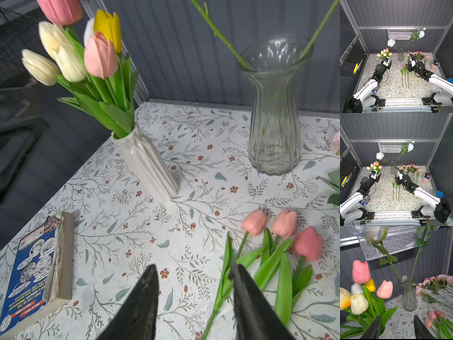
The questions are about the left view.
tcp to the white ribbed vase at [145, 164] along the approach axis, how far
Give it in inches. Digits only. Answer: 9.9
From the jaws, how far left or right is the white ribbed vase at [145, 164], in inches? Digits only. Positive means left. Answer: +3.8
